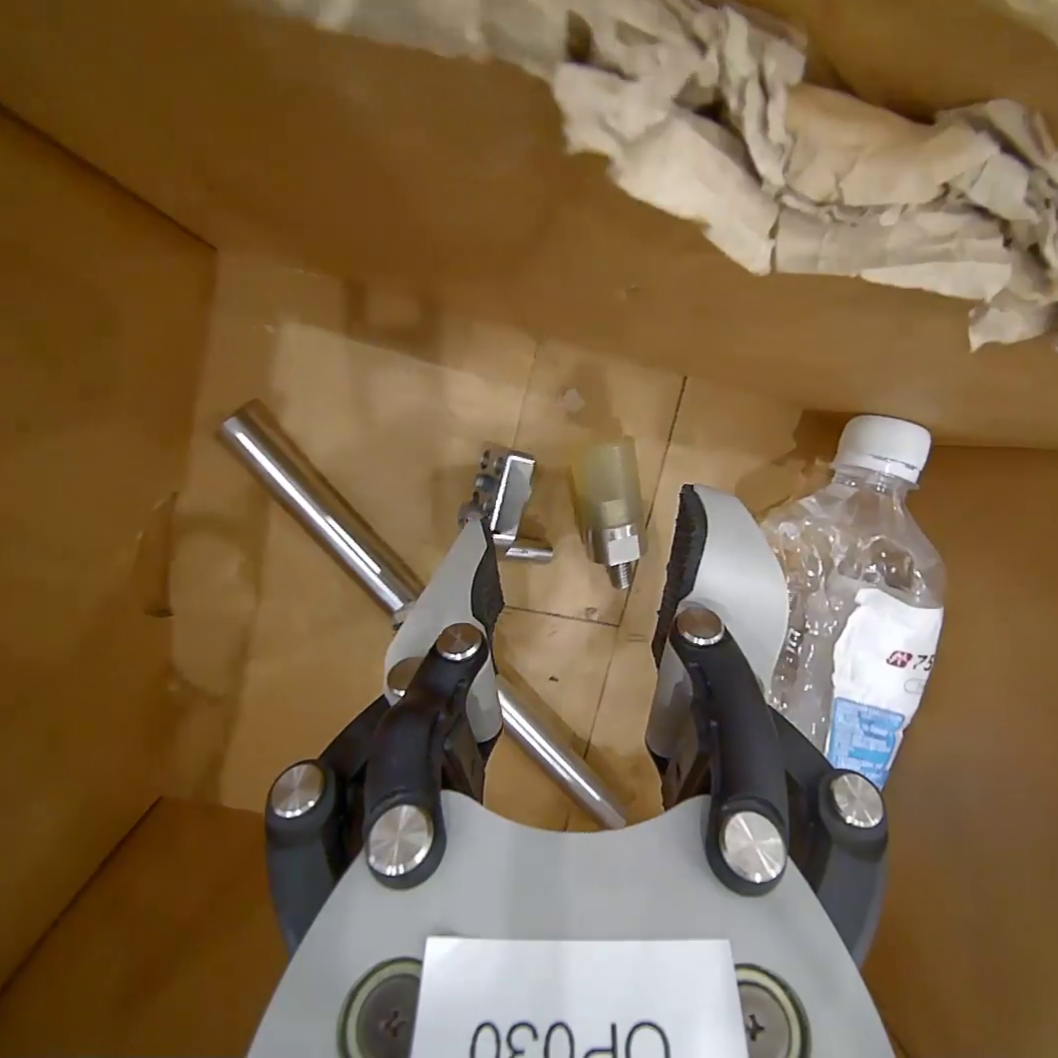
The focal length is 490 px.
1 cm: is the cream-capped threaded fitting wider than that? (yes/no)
yes
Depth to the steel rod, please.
16.8 cm
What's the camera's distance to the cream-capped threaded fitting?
17.6 cm
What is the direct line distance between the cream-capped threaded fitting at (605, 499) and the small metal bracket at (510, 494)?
3.4 cm
